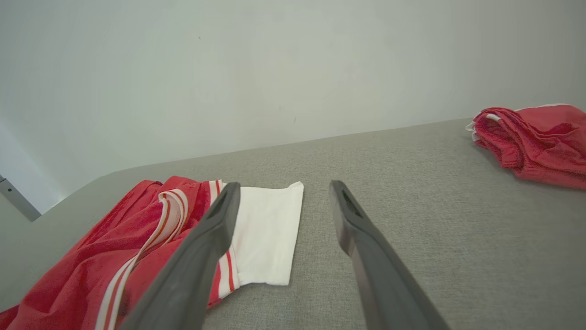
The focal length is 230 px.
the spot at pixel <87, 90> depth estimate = 66.5 centimeters
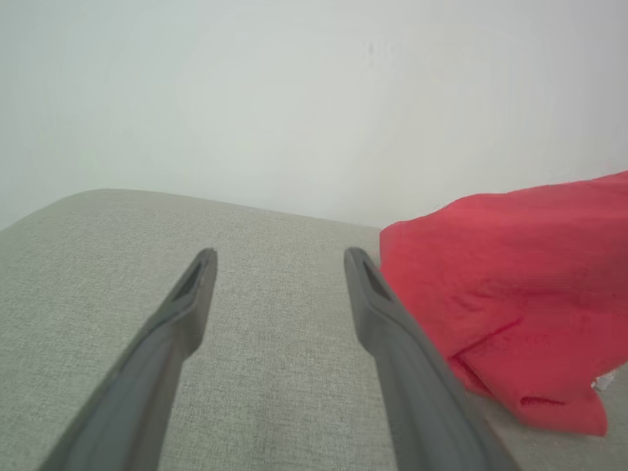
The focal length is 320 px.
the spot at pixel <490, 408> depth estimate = 23.1 centimeters
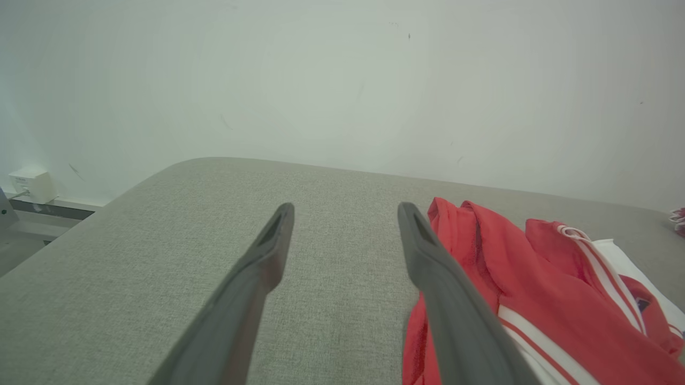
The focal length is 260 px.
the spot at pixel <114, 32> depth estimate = 53.5 centimeters
